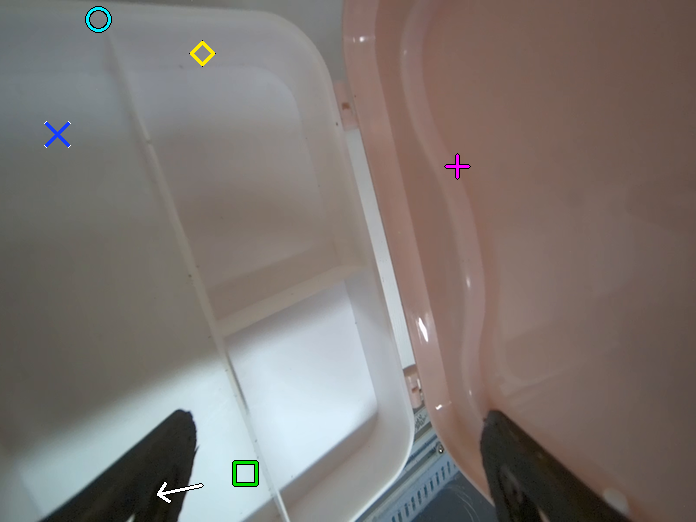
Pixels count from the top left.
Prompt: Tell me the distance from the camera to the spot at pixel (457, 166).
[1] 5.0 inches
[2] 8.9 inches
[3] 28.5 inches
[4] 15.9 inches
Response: [1] 5.0 inches

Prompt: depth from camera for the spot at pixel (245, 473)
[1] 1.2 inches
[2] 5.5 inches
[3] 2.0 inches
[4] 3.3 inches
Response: [2] 5.5 inches

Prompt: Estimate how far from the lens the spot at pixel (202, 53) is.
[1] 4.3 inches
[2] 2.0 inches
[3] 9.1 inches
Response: [1] 4.3 inches

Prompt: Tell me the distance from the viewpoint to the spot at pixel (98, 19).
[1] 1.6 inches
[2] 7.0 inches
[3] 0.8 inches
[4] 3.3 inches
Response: [4] 3.3 inches

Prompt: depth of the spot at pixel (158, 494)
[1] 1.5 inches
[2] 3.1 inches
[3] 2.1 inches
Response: [2] 3.1 inches

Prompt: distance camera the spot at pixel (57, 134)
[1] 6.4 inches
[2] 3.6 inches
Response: [2] 3.6 inches

